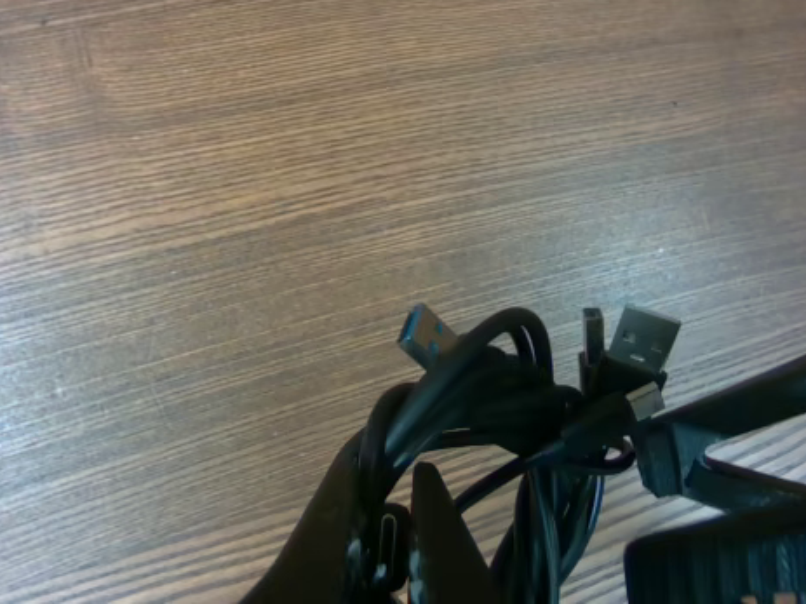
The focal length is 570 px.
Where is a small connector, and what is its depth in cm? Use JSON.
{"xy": [427, 340], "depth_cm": 12.2}
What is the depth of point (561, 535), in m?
0.137
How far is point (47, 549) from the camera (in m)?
0.221
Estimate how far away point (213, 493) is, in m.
0.237
